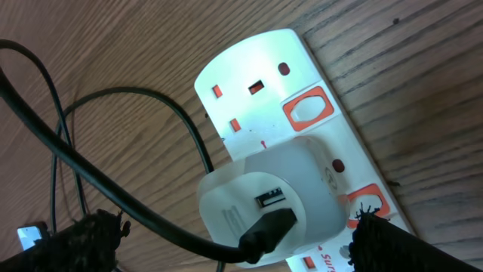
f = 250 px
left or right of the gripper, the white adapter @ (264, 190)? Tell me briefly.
Right, that's it.
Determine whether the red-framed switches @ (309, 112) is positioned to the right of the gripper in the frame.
Yes.
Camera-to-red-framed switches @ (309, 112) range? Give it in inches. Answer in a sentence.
It's roughly 5 inches from the lens.
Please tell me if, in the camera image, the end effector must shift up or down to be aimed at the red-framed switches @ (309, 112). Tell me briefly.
Up from the camera's view.
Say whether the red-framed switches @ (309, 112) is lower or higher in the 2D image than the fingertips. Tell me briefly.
In the 2D image, the red-framed switches @ (309, 112) appears higher than the fingertips.
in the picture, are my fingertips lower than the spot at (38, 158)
Yes.
